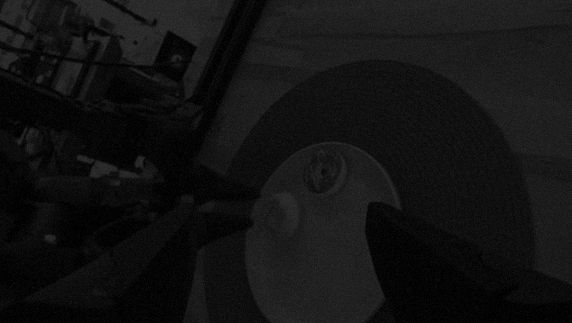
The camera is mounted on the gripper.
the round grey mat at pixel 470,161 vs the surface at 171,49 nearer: The round grey mat at pixel 470,161
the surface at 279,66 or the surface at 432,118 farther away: The surface at 279,66
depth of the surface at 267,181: 43.9 centimetres
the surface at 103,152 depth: 49.7 centimetres
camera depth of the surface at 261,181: 47.3 centimetres
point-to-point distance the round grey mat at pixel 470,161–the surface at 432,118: 5.3 centimetres
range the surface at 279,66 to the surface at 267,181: 18.1 centimetres
